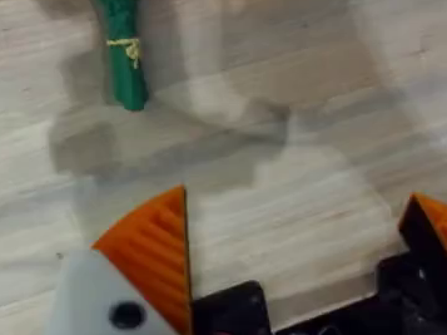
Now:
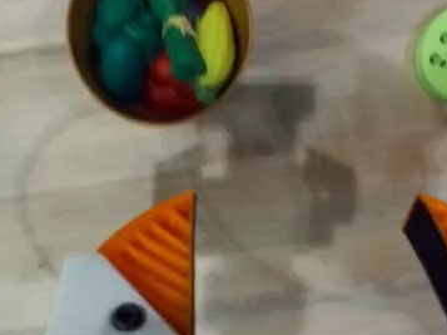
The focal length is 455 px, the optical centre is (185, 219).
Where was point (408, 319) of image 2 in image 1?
[329, 146]
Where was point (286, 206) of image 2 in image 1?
[191, 15]
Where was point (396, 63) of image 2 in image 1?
out of view
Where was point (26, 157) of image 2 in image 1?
out of view
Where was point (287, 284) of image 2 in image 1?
[198, 118]
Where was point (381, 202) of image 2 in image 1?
[302, 6]
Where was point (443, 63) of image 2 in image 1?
out of view
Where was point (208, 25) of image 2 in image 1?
out of view
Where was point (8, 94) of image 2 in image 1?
out of view
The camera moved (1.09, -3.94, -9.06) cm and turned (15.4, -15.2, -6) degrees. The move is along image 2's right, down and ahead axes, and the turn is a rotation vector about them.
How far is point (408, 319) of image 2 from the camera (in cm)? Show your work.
Same point in image 1: (329, 146)
Lens distortion: small
Without the rotation = (329, 146) rotated by (-15.4, 15.2, 6) degrees = (479, 293)
Shift in x = 479 - 408 = 71 px
Pixels from centre = 479 - 185 = 294 px
Depth = (focal length * move right - pixels from centre * move ahead) / shift = (455 * 1.09 - 294 * (-9.06)) / 71 = (495.95 - (-2663.64)) / 71 = 3159.59 / 71 = 44.5 cm
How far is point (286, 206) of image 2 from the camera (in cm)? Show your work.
Same point in image 1: (191, 15)
Lens distortion: small
Without the rotation = (191, 15) rotated by (-15.4, 15.2, 6) degrees = (325, 152)
Shift in y = 152 - 206 = -54 px
Pixels from centre = 152 - 219 = -67 px
Depth = (focal length * move down - pixels from centre * move ahead) / shift = (455 * (-3.94) - (-67) * (-9.06)) / (-54) = (-1792.7 - 607.02) / (-54) = -2399.72 / (-54) = 44.4 cm
